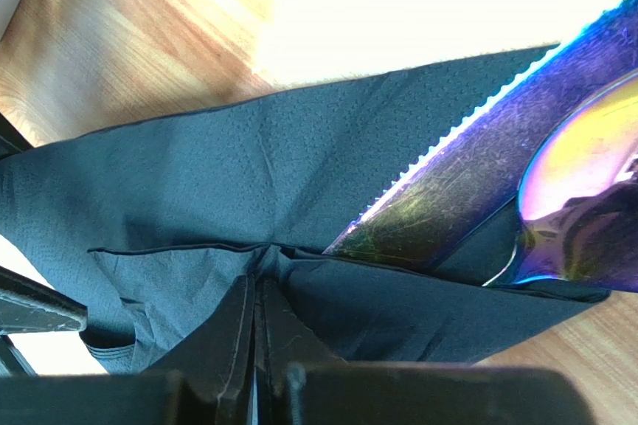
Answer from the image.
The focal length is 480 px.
<question>If paper is unrolled rightward across the image from beyond both, which of the spoon at (628, 182) or the serrated iridescent knife at (451, 191) vanishes under it first? Answer in JSON.</question>
<answer>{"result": "the serrated iridescent knife"}</answer>
<question>Gripper shoves the spoon at (628, 182) sideways, camera view: which way does it go, right or left? Answer in JSON.</question>
<answer>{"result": "right"}</answer>
<question>If the camera pans left, will the serrated iridescent knife at (451, 191) drift toward the middle of the frame? Answer in JSON.</question>
<answer>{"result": "no"}</answer>
